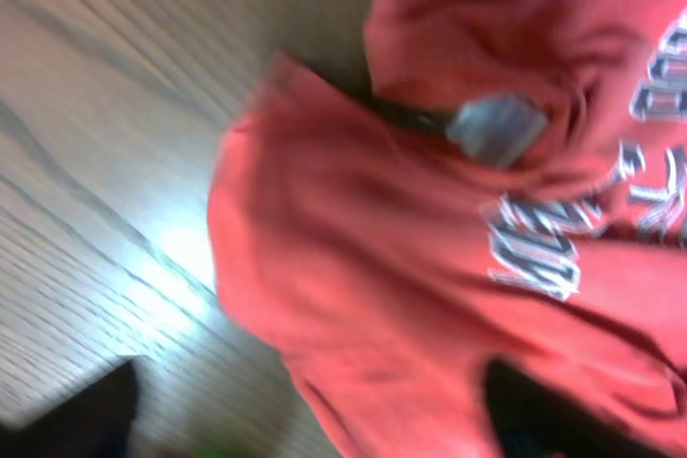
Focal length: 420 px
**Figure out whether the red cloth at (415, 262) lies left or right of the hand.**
right

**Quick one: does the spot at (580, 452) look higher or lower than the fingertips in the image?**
lower

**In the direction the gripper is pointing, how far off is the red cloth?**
11.1 centimeters

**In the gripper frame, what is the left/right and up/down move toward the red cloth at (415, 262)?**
right 5.3 centimeters and down 3.5 centimeters

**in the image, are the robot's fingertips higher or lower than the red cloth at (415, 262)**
lower

